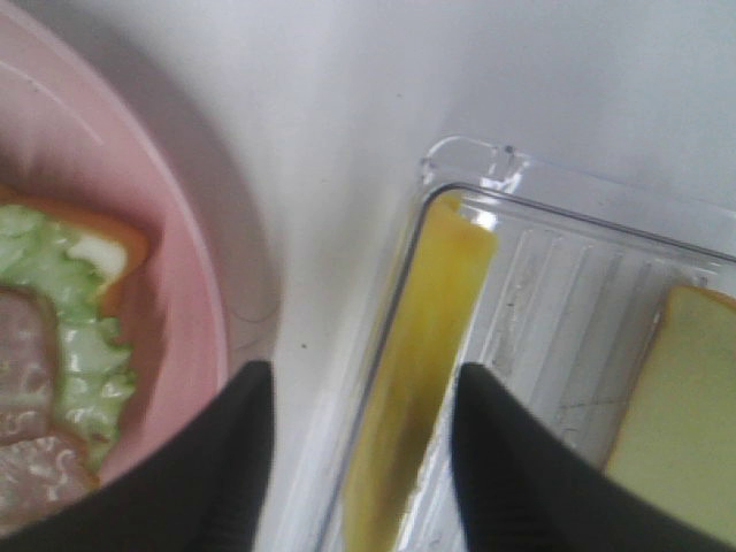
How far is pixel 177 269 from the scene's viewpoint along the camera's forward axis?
0.170 m

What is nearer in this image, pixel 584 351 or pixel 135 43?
pixel 135 43

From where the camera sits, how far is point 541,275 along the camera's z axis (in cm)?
19.7

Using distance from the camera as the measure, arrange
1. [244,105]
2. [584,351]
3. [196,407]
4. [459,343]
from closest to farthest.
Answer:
[196,407], [459,343], [244,105], [584,351]

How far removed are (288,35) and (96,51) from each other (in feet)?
0.180

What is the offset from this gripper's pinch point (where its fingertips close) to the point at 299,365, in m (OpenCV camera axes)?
(-0.023, 0.006, 0.073)

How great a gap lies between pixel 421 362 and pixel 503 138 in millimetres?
95

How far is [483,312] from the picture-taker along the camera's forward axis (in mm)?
197

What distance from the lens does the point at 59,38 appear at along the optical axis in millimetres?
165

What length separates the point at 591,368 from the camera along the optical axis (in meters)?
0.207

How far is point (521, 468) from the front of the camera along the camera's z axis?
9.7cm

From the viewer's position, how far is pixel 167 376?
0.581ft

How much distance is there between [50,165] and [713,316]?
20.2cm

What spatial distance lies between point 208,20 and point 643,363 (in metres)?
0.182

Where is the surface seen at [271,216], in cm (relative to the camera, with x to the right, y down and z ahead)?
(-3.1, -1.2, 18.2)

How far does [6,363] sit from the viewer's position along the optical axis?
0.151 m

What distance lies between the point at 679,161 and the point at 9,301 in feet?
0.672

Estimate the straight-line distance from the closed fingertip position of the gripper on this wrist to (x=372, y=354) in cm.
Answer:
7.5

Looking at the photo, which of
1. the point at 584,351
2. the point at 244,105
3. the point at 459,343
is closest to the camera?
the point at 459,343

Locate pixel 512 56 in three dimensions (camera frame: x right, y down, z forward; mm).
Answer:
(45, -62, 180)

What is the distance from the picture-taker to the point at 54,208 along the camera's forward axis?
0.156 metres

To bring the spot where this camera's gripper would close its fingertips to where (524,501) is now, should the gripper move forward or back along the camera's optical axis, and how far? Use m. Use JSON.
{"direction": "back", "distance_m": 0.024}

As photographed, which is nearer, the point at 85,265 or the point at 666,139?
the point at 85,265

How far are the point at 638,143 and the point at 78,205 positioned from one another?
176 millimetres

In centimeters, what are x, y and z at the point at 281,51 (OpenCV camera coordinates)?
(-2.6, -6.1, 17.2)

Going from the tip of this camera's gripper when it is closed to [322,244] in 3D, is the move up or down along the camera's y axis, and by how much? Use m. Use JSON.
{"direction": "up", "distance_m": 0.035}

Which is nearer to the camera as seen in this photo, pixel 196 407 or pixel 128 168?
pixel 196 407
